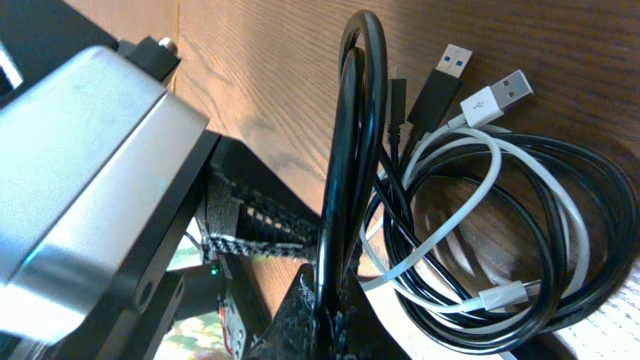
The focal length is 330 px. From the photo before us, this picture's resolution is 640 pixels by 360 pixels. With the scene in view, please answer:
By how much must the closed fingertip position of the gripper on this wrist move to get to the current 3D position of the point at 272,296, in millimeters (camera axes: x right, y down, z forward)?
(-48, 92, 254)

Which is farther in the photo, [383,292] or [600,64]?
[383,292]

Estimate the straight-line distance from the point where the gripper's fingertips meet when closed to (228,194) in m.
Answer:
0.060

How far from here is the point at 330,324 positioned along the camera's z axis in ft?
0.218

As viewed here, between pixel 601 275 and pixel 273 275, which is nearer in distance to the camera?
pixel 601 275

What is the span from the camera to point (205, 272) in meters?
0.418

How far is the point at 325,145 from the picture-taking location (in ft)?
0.835

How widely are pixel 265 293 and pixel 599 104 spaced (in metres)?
0.336

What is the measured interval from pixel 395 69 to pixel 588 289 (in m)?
0.137

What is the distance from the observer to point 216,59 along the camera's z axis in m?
0.505

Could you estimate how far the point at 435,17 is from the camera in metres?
0.166

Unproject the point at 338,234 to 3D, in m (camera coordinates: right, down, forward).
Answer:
(0.005, 0.014, 0.083)

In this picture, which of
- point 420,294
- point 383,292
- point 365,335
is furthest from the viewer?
point 383,292

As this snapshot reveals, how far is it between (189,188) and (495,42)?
0.141 metres

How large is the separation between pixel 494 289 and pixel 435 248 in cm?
4.6

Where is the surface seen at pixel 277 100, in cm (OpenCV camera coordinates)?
(-4.0, -7.9, 32.7)

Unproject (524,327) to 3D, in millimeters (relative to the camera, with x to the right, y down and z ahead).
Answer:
(74, 53, 114)

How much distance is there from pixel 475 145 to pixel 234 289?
0.336m

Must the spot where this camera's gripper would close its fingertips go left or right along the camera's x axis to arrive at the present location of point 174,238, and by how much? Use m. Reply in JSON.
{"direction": "left", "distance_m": 0.050}

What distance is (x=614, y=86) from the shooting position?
10.8cm

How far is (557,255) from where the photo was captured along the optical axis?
0.366 ft

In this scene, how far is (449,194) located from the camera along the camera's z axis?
0.162 meters

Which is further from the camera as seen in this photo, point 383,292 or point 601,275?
point 383,292

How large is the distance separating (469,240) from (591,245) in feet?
0.155

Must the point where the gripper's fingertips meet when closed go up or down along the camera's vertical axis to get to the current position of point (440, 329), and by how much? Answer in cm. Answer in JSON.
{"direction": "down", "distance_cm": 3.2}

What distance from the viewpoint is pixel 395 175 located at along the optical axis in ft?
0.497

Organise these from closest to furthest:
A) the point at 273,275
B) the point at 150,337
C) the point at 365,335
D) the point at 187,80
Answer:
the point at 365,335, the point at 150,337, the point at 273,275, the point at 187,80
